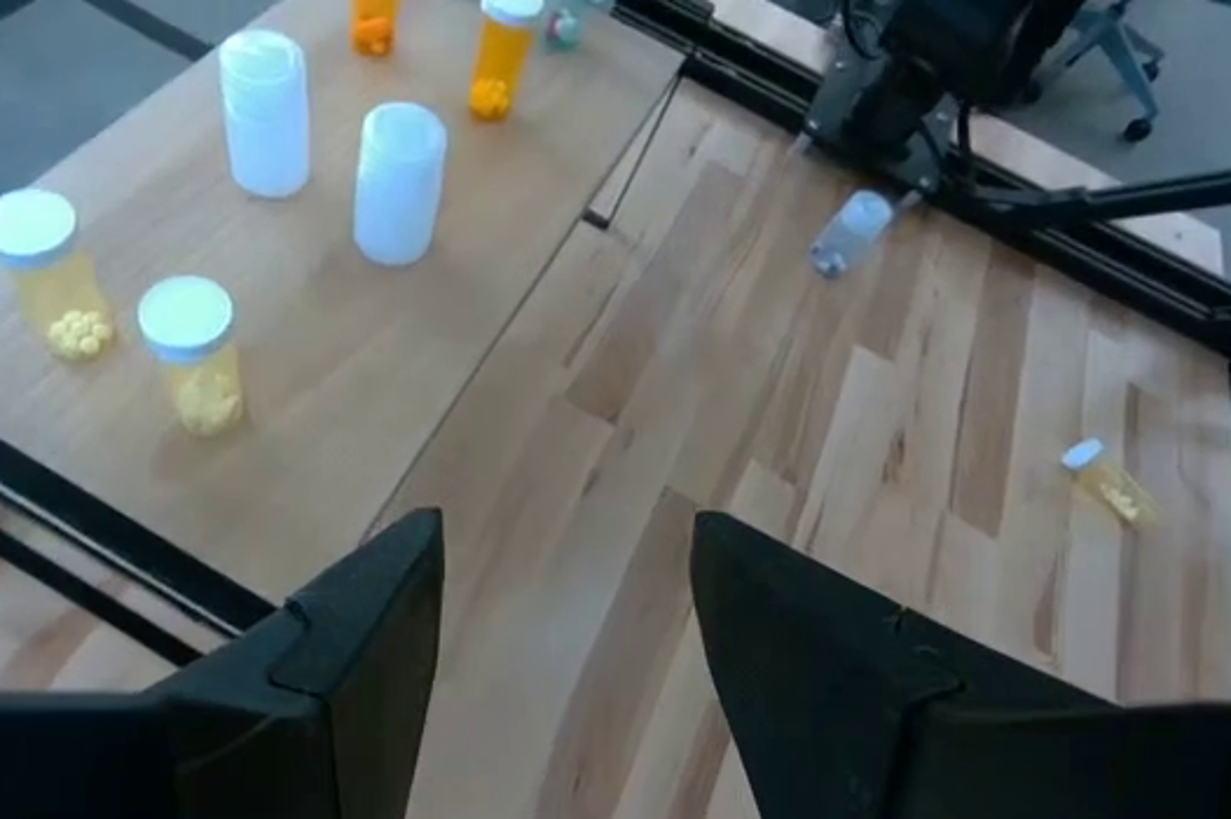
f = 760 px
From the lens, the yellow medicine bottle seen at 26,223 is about 9.0 inches away.
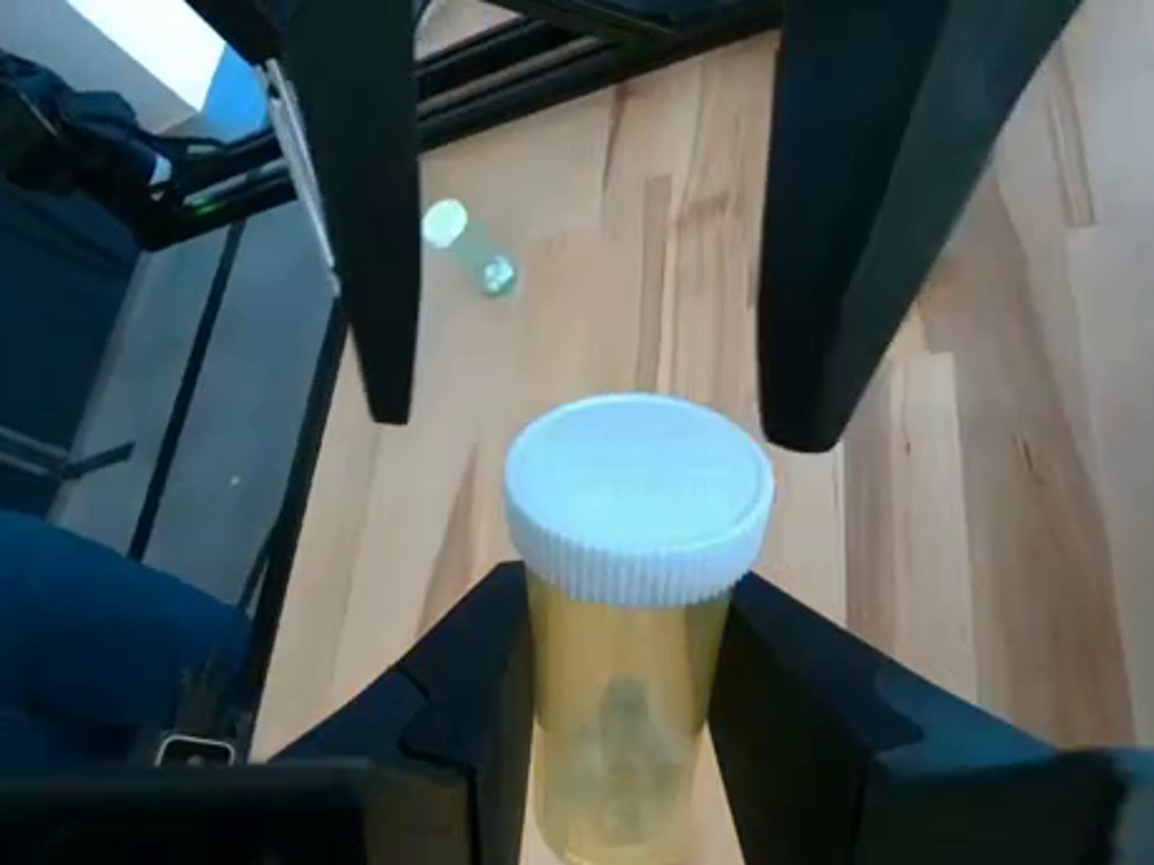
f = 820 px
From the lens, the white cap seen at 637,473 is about 3.3 inches away.
